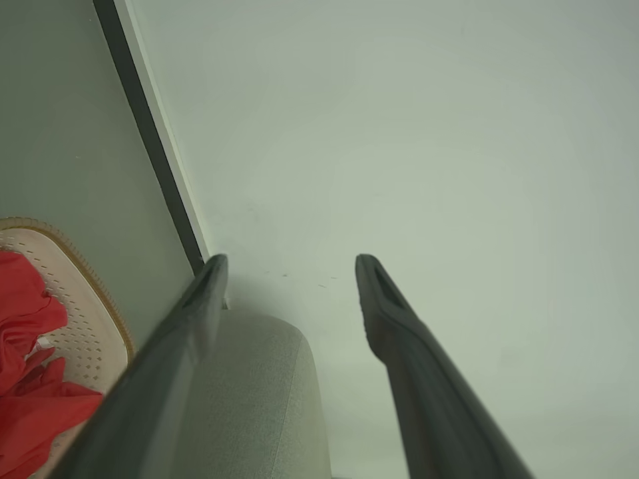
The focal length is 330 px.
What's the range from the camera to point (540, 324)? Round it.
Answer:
That's 81cm.
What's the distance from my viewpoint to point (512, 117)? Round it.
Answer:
Looks like 57cm.
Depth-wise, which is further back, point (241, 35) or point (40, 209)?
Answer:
Point (241, 35), I'd say.
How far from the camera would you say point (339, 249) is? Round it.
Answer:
The depth is 73cm.
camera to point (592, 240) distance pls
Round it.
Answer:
It's 69cm away.
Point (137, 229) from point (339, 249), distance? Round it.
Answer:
The distance is about 45cm.
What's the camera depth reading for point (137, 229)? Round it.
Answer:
Point (137, 229) sits about 66cm away.
